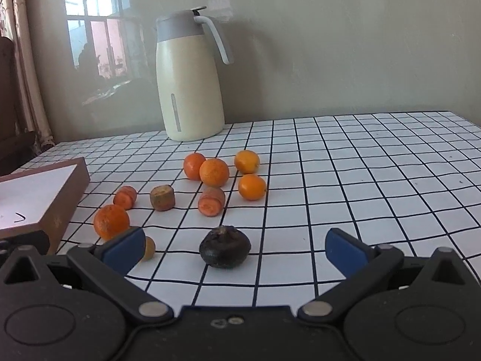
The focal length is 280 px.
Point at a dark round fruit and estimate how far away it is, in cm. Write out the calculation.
Position in the image: (225, 247)
Opposite edges: (205, 236), (244, 261)
Size in pixels = √((244 − 205)² + (261 − 236)²) = 46 px
True size ≈ 4.1 cm
Distance from the camera = focal length × true size / size in pixels = 280 × 4.1 / 46 = 25.0 cm
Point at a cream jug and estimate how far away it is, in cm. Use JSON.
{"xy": [189, 78], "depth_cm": 53.4}
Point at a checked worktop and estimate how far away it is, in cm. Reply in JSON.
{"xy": [374, 172], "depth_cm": 35.3}
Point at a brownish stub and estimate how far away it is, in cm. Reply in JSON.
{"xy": [162, 197], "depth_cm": 33.2}
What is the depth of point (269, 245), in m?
0.257
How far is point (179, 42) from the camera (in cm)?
51.0
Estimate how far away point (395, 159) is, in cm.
37.7
